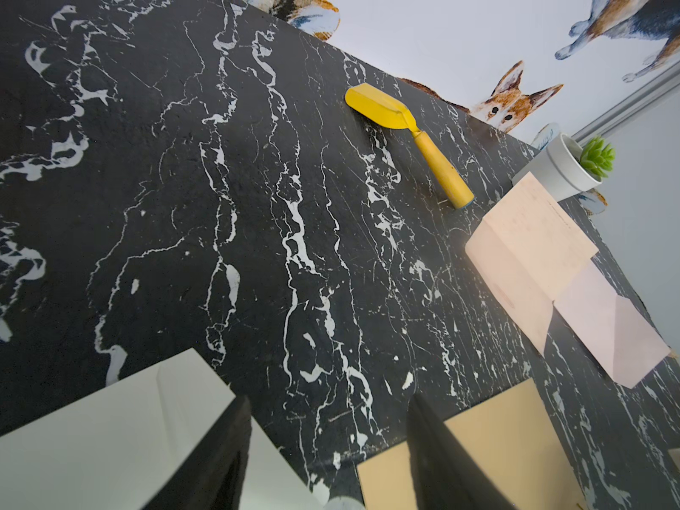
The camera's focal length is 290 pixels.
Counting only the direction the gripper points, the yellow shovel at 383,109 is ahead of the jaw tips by 309 millimeters.
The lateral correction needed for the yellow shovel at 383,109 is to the right.
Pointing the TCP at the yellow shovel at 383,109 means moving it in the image up.
